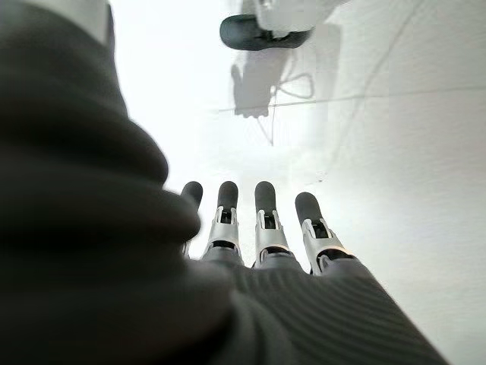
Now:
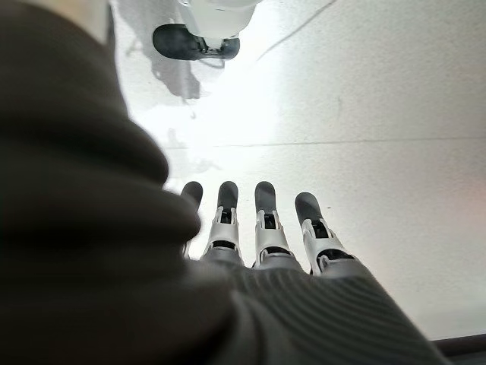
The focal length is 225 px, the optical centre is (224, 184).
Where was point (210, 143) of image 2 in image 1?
[170, 114]
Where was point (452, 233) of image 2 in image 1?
out of view
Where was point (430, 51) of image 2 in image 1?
out of view
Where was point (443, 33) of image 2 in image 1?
out of view
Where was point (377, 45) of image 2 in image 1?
out of view
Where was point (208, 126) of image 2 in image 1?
[167, 97]
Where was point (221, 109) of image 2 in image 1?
[178, 77]
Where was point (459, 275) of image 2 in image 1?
out of view
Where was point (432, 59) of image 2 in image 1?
out of view
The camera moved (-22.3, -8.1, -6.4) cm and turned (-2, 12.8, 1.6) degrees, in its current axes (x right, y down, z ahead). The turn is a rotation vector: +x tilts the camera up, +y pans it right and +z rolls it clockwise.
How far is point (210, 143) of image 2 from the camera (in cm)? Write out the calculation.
In image 1: (170, 114)
Lens distortion: small
Corrected for the turn = (170, 114) rotated by (2, -12.8, -1.6) degrees = (109, 101)
Shift in x = 109 - 210 = -101 px
Pixels from centre = 109 - 224 = -115 px
Depth = (focal length * move right - pixels from centre * move ahead) / shift = (225 * (-22.3) - (-115) * (-6.4)) / (-101) = (-5017.5 - 736) / (-101) = -5753.5 / (-101) = 57.0 cm
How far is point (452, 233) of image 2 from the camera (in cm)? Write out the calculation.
In image 1: out of view, so can't triangulate
Depth by eye: about 67.3 cm
